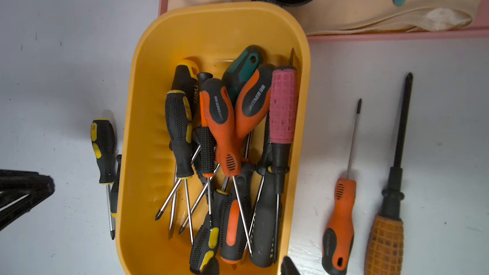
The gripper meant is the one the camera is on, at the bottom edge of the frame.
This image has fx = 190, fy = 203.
The distance from the camera to the orange-black screwdriver @ 340,224 comes out to 0.173 m.
To be level with the orange gridded handle @ 384,254, the gripper must still advance 0.048 m.
The left-right offset of the orange-black screwdriver @ 340,224 with respect to the end effector is 0.084 m right.
